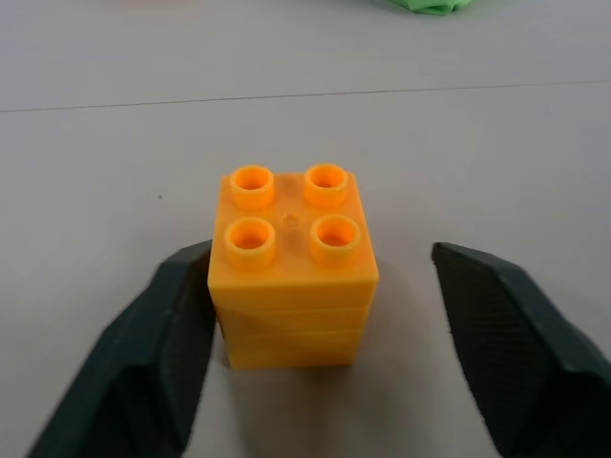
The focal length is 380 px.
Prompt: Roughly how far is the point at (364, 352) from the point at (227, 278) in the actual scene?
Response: A straight line from the point at (364, 352) to the point at (227, 278) would be 4.6 cm long.

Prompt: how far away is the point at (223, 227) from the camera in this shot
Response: The distance from the camera to the point at (223, 227) is 8.2 cm.

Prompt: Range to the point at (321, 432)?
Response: Along the camera's viewing axis, the point at (321, 432) is 8.6 cm out.

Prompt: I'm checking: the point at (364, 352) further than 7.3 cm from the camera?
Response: yes

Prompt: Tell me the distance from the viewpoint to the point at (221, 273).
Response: The depth of the point at (221, 273) is 7.2 cm.

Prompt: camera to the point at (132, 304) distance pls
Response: Looking through the camera, the point at (132, 304) is about 6.9 cm away.

